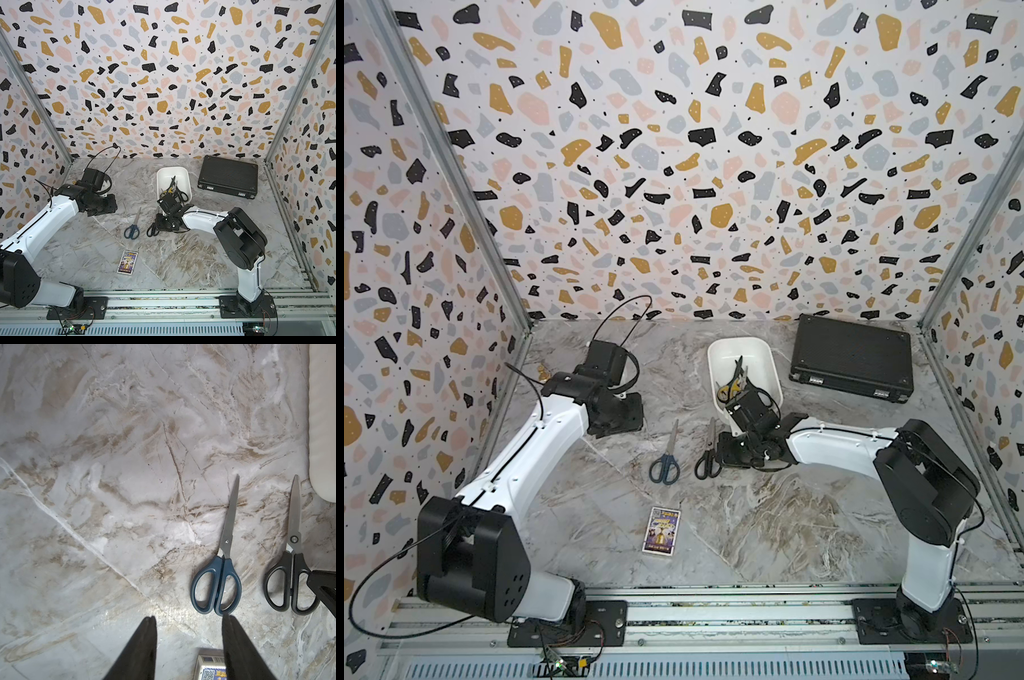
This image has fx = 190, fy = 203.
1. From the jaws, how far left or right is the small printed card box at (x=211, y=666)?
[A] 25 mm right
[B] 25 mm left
[A]
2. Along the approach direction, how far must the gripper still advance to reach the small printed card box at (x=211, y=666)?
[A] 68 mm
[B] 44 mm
[A]
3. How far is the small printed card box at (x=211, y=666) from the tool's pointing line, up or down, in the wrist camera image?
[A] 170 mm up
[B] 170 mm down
[B]
